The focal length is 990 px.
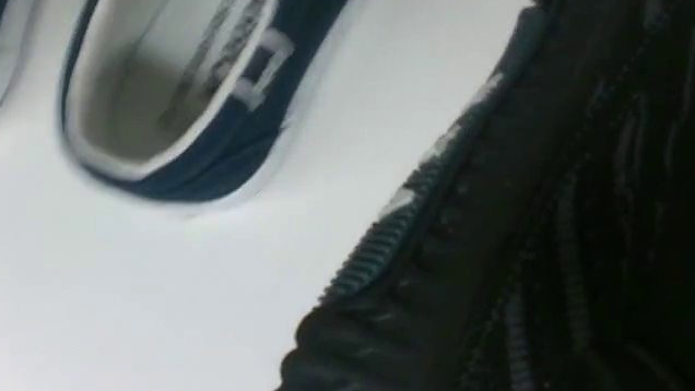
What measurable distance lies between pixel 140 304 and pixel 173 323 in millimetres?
15

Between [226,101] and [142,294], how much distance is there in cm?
10.7

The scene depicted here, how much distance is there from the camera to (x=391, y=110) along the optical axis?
0.37 metres

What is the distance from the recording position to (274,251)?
0.37 m

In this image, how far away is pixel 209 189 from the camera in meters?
0.32

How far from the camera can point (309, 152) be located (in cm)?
36.8

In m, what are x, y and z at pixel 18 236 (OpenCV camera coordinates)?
(-0.129, 0.016, 0.379)

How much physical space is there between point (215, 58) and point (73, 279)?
0.346ft

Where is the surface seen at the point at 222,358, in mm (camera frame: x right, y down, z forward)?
(-47, 61, 368)

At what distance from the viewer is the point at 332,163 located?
0.37m

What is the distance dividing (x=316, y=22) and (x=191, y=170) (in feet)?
0.21

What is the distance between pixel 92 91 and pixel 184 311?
96mm

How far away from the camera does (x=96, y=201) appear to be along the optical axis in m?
0.38

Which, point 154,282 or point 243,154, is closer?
point 243,154

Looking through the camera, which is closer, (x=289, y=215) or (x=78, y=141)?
(x=78, y=141)

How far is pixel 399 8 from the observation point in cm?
36.7

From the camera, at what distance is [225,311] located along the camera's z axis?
1.211 ft

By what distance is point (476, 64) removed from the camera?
1.191 feet

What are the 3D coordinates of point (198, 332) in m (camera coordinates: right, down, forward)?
(-0.056, 0.052, 0.370)
